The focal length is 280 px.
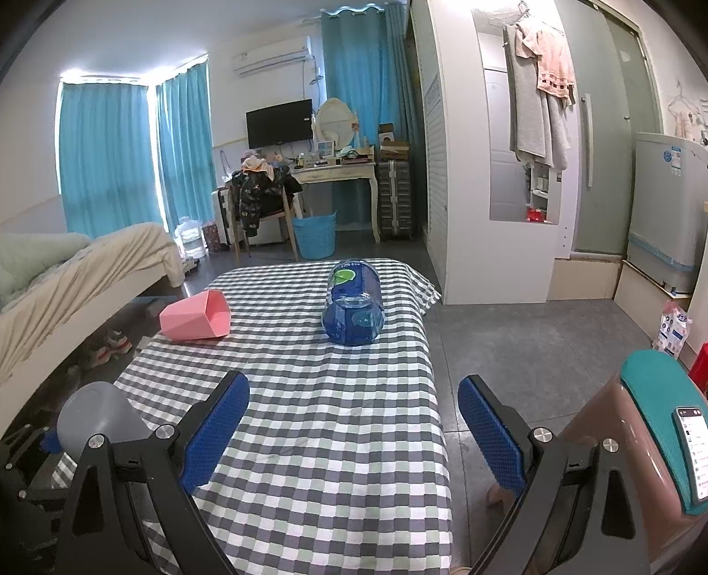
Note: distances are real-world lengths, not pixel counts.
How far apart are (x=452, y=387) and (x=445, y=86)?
46.93 inches

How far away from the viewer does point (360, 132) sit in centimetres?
234.0

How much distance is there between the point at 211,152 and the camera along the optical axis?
8.806 feet

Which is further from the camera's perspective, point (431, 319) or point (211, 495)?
point (431, 319)

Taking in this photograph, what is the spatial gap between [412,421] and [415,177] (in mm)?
2327

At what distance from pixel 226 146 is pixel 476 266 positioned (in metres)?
2.830

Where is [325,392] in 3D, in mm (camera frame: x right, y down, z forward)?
(-26, 97, 241)

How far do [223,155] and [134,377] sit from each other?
309.2 cm

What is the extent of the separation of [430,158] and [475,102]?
777 millimetres

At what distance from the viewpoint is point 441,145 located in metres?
1.156

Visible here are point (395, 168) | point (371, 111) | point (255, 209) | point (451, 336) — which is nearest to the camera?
point (451, 336)

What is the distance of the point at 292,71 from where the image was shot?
2.131 meters

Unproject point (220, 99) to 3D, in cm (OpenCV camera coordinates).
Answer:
(-149.8, -213.4, 232.4)

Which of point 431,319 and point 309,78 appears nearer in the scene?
point 431,319

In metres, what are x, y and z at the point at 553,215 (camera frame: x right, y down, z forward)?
(0.968, -0.361, 1.060)

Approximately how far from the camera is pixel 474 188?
106.9 centimetres

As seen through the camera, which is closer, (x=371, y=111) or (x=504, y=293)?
(x=504, y=293)

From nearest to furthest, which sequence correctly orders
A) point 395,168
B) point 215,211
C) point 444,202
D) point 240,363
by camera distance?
point 240,363 < point 444,202 < point 395,168 < point 215,211

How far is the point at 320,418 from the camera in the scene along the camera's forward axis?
21.3cm

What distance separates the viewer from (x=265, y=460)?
0.178m

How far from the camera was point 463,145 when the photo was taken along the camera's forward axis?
99.8 centimetres

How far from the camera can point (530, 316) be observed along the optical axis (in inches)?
46.26

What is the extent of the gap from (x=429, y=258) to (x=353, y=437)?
1.883 m
